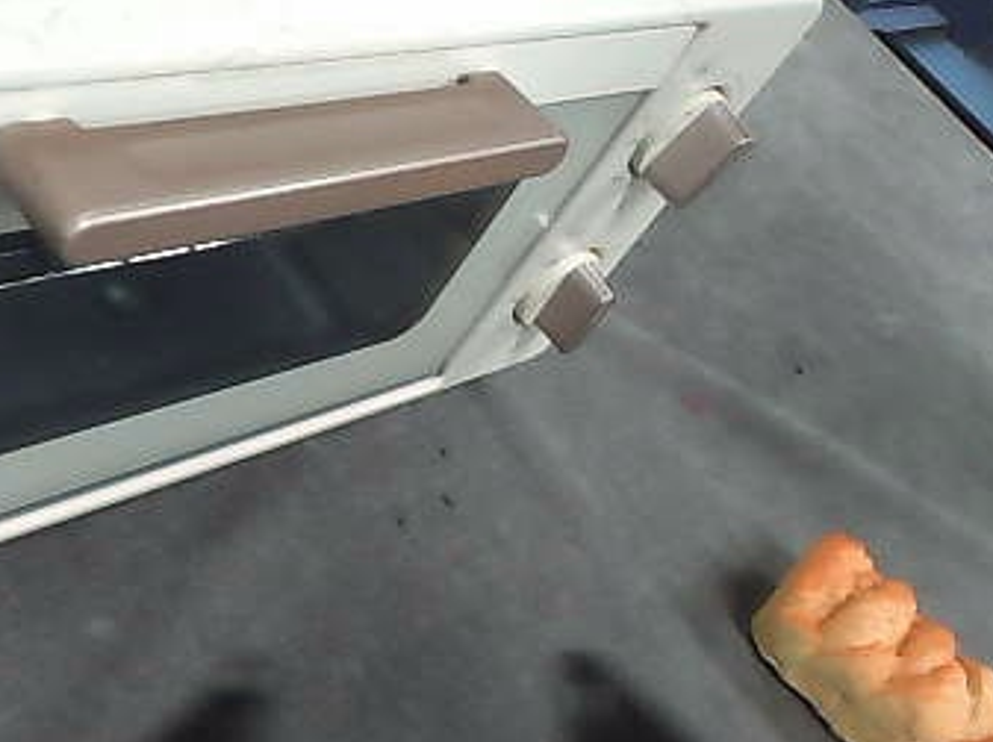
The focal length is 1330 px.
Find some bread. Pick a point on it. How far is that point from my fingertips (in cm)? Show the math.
Where the fingertips would meet: pixel (431, 697), depth: about 12.3 cm
Bread: pixel (897, 666), depth: about 48.4 cm
Ahead = object depth - fingertip depth = 48.4 - 12.3 = 36.1 cm
Right of the fingertips: about 17.1 cm
Down from the fingertips: about 7.6 cm
Total distance = sqrt(ahead^2 + right^2 + down^2) = sqrt(36.1^2 + 17.1^2 + 7.6^2) = 40.7 cm
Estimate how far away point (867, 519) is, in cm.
60.8
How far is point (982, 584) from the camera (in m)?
0.616
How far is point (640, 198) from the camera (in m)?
0.451
